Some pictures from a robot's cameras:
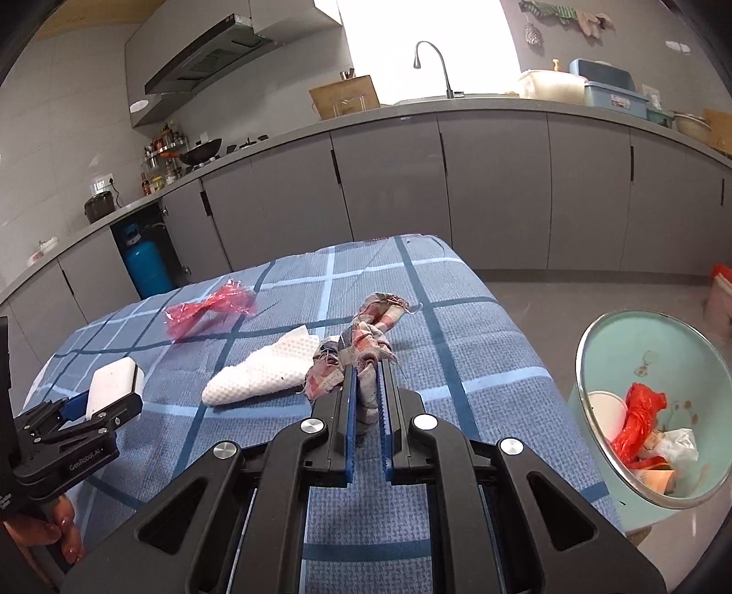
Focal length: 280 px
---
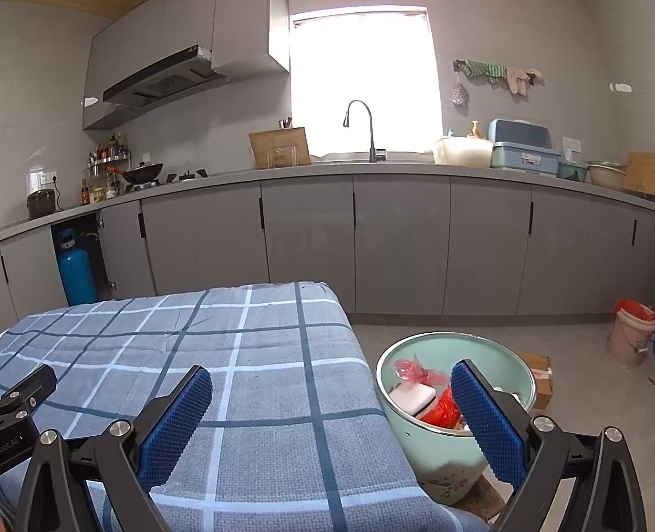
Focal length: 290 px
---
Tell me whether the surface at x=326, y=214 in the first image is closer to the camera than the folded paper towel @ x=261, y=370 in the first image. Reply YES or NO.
NO
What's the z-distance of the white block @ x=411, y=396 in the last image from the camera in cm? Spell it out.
thirty-six centimetres
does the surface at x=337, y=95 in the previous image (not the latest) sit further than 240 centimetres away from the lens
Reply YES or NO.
NO
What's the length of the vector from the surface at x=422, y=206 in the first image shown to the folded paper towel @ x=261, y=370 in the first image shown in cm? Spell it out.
one hundred one centimetres
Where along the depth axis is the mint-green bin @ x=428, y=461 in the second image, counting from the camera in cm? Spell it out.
twenty-seven centimetres
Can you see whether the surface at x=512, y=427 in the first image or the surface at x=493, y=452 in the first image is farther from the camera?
the surface at x=512, y=427 in the first image
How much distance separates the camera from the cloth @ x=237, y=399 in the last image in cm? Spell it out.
thirty-one centimetres
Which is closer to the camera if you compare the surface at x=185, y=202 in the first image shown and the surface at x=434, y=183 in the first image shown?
the surface at x=434, y=183 in the first image shown
